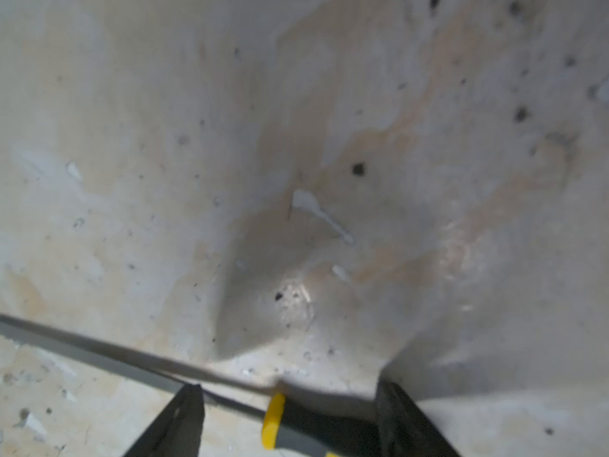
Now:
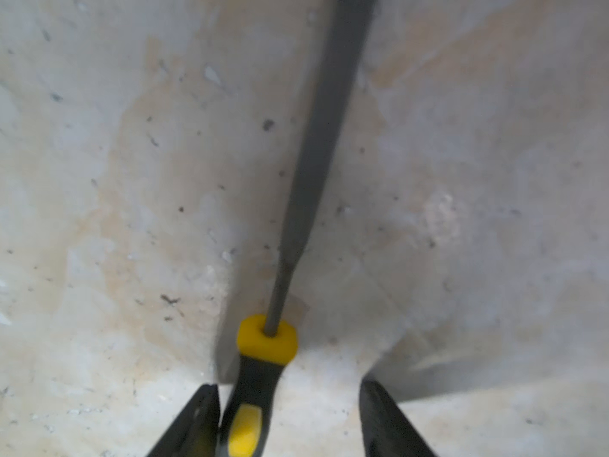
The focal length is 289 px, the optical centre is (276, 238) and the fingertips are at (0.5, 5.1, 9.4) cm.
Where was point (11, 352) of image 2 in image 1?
[72, 420]
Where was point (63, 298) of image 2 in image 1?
[119, 388]
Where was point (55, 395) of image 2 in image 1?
[102, 455]
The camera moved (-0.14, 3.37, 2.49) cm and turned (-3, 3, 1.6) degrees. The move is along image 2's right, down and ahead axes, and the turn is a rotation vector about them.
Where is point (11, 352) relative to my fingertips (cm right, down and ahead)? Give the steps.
Match in image 1: (72, 420)
Lens distortion: small, but non-square pixels can throw off triangulation
Depth ≈ 10.2 cm
Right of the camera ≈ -9.4 cm
Down from the camera ≈ 3.8 cm
Offset = (right, down, depth) − fingertips = (-9.4, 3.8, 10.2) − (0.5, 5.1, 9.4) = (-9.9, -1.3, 0.8) cm
Between the fingers? no
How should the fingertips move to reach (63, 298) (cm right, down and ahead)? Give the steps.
Match in image 1: (119, 388)
Lens distortion: small, but non-square pixels can throw off triangulation
Depth ≈ 8.8 cm
Right of the camera = (x − centre x) × depth ÷ focal length = (63 − 276) × 8.8 ÷ 289 = -6.5 cm
Down from the camera = (y − centre y) × depth ÷ focal length = (298 − 238) × 8.8 ÷ 289 = 1.8 cm
Offset = (right, down, depth) − fingertips = (-6.5, 1.8, 8.8) − (0.5, 5.1, 9.4) = (-7.0, -3.3, -0.6) cm
Between the fingers? no
